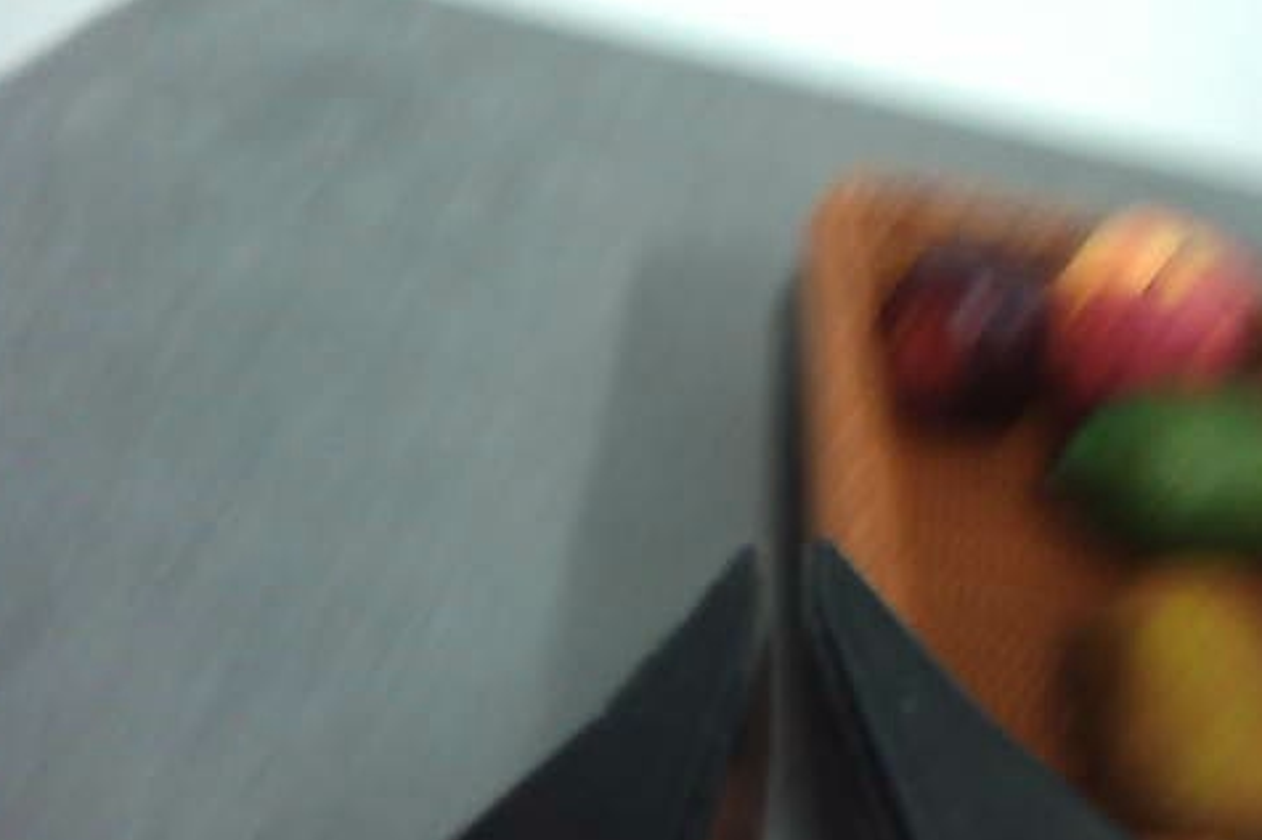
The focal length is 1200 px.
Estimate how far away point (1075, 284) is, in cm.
43.2
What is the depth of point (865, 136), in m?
0.716
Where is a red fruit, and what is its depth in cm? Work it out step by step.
Location: (966, 314)
Opposite edges: (963, 245), (963, 417)
Size in pixels = 417 - 245 = 172 px
Real size ≈ 6.3 cm
Distance from the camera = focal length × real size / size in pixels = 1200 × 6.3 / 172 = 44.0 cm
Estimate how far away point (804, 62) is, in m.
0.744
